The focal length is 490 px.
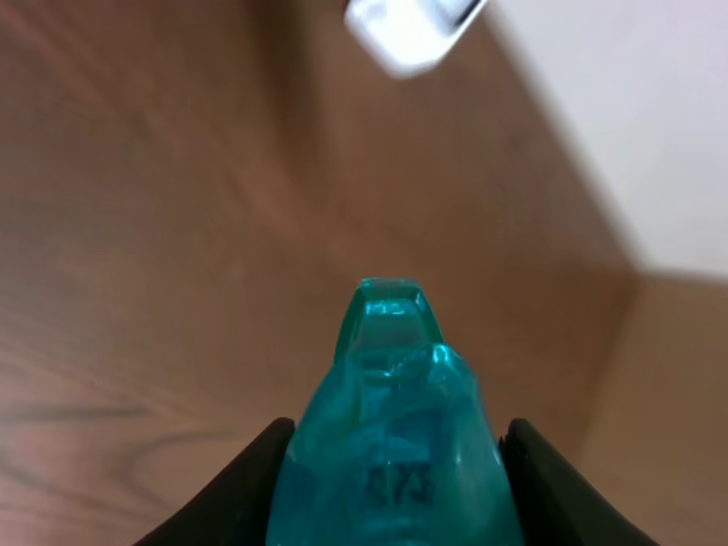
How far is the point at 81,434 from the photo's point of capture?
0.362 meters

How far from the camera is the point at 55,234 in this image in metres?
0.331

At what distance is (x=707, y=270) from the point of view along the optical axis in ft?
2.874

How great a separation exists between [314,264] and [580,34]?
38.9cm

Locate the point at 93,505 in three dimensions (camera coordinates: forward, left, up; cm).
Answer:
(37.6, 20.2, -17.4)

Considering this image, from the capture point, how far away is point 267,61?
0.399 meters

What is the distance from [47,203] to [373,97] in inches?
11.15

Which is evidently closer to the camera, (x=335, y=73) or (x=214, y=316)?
(x=214, y=316)

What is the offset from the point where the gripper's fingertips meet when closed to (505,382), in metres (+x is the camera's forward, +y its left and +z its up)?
(0.599, -0.199, -0.123)

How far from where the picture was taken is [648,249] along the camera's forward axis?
0.900 meters

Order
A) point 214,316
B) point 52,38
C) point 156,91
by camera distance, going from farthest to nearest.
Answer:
1. point 214,316
2. point 156,91
3. point 52,38

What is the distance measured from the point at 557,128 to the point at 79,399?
0.632 meters

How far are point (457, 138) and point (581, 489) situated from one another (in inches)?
20.52

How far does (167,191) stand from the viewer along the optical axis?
0.369 meters

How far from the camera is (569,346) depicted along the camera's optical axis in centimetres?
80.0

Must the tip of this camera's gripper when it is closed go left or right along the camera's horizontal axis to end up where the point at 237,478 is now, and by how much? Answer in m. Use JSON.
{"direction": "left", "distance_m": 0.023}

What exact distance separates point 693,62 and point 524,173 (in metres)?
0.216

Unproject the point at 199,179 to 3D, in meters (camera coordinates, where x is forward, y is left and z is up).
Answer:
(0.383, 0.125, 0.071)

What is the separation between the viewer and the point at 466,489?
6.5cm

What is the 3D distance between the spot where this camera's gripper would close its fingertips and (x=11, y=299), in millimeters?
322

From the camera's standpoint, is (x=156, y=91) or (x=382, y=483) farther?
(x=156, y=91)

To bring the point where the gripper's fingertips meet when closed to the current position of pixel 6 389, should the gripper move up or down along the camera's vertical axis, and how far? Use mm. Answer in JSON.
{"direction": "down", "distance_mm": 41}

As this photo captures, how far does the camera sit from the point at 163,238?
373 mm

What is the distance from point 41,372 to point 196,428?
0.125m

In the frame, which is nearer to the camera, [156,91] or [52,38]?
[52,38]

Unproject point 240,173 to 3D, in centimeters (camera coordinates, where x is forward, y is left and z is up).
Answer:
(40.1, 9.9, 8.0)

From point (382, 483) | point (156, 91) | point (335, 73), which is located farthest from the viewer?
point (335, 73)
